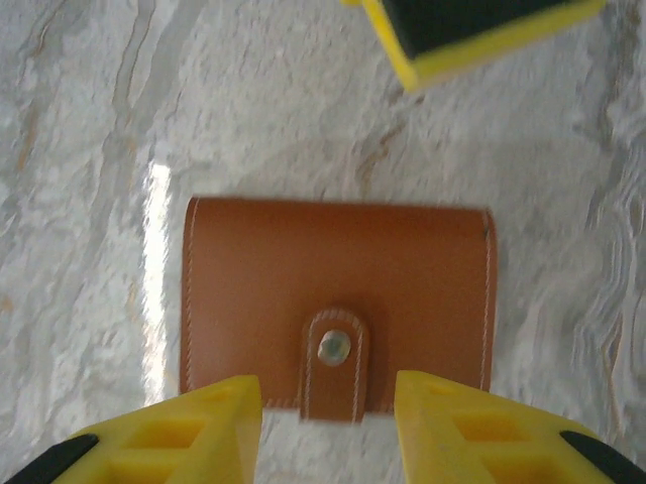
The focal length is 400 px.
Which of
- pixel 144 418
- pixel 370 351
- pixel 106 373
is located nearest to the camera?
pixel 144 418

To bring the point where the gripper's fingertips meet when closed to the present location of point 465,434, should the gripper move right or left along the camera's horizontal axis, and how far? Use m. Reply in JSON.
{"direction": "right", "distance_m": 0.025}

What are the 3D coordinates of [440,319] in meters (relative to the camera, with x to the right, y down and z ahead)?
(0.038, 0.025, 0.129)

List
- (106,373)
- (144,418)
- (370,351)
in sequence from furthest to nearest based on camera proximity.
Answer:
(106,373) > (370,351) > (144,418)

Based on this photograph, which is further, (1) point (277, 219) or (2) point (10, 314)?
(2) point (10, 314)

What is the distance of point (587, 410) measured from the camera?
0.491 feet

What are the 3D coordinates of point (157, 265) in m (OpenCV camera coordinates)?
(-0.066, 0.009, 0.155)

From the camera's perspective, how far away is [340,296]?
0.423ft

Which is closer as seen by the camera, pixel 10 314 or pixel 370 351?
pixel 370 351

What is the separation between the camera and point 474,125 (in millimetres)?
157

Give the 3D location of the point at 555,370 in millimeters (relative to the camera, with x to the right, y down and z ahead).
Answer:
(89, 50, 151)

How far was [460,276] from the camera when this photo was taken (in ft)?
0.422

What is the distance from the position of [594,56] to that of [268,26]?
133 millimetres

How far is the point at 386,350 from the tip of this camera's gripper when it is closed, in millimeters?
40

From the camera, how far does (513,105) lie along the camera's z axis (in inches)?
6.19

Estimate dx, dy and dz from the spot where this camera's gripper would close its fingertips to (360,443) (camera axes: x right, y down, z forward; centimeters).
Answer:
(1.3, 4.1, 5.7)

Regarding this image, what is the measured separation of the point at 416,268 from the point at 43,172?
15.1 cm

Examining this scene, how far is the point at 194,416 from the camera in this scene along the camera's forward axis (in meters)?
0.071

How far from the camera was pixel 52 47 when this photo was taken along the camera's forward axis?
0.161 m

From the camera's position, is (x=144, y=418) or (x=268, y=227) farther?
(x=268, y=227)

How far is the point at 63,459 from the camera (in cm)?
5.8

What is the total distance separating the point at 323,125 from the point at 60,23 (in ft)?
0.385

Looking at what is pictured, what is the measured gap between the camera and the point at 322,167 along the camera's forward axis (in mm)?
157

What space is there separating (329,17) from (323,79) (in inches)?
1.04

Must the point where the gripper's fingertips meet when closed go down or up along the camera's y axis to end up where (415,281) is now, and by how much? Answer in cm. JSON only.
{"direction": "up", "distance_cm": 2.3}

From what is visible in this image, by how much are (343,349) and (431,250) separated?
43 millimetres

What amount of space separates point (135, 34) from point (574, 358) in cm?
21.8
